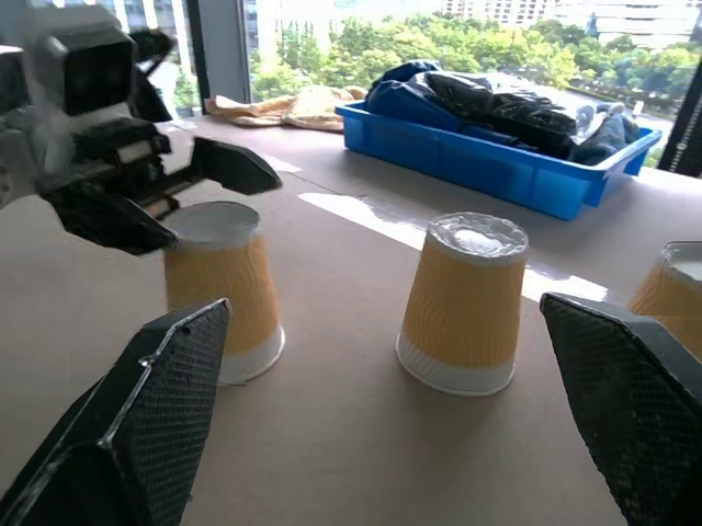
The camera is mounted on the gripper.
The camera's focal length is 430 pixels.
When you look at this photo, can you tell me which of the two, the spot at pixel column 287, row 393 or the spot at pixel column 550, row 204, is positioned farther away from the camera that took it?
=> spot at pixel column 550, row 204
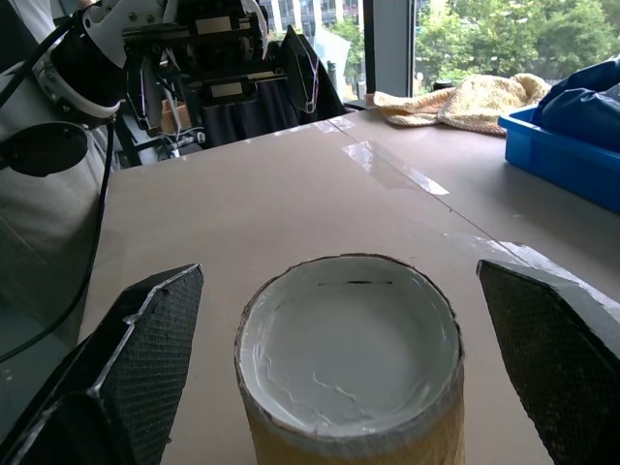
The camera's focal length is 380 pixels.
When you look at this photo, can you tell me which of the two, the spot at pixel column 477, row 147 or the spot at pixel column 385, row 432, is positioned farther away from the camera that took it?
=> spot at pixel column 477, row 147
